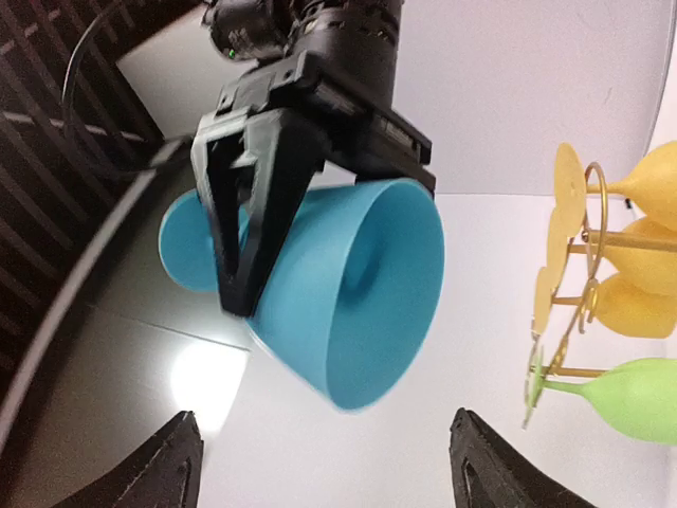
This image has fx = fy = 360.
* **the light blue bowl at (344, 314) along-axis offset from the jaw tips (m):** 0.088
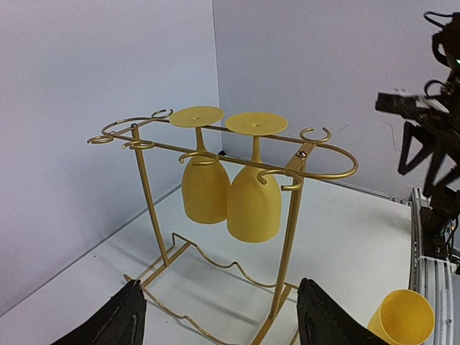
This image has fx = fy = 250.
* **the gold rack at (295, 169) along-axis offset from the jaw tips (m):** 0.113
